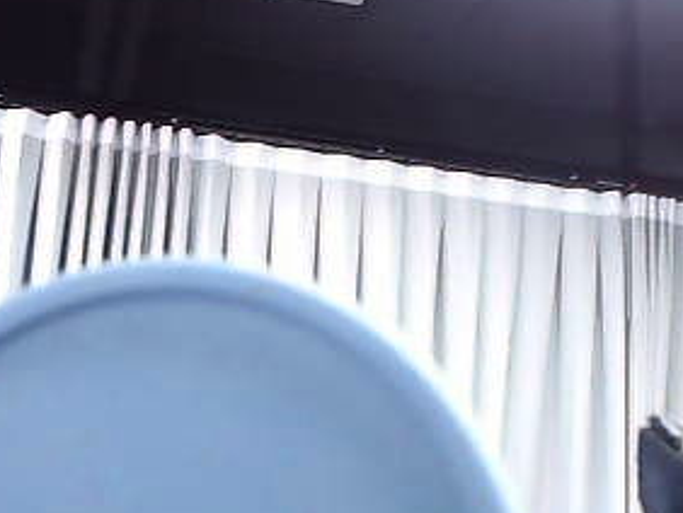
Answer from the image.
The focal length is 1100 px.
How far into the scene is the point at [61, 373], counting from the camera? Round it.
Approximately 9 cm.
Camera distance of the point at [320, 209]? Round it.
Approximately 352 cm.
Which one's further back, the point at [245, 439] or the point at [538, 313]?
The point at [538, 313].
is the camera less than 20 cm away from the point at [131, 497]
Yes.
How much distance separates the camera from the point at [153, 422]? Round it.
Approximately 9 cm.
